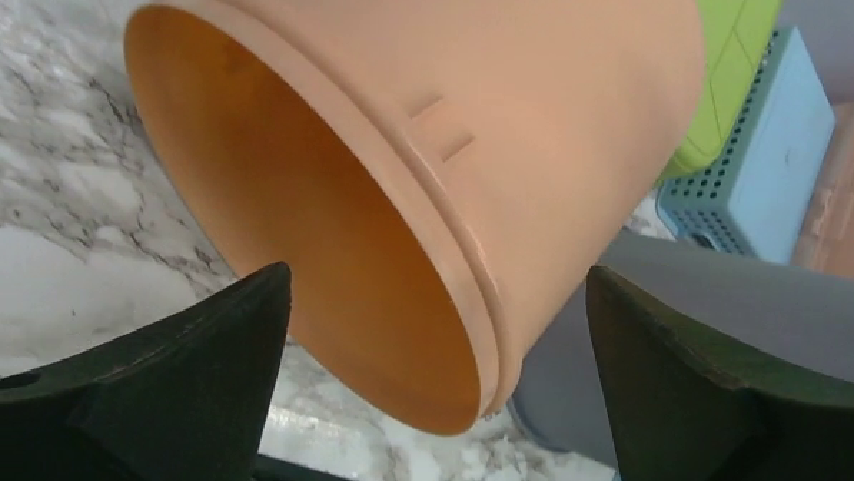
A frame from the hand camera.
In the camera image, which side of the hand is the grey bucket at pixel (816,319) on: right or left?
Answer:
Right
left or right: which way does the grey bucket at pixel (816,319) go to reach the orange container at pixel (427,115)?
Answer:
Left
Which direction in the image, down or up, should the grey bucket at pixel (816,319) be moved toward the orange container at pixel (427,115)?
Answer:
Up
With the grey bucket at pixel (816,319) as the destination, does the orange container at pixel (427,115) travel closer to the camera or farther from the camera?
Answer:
Farther
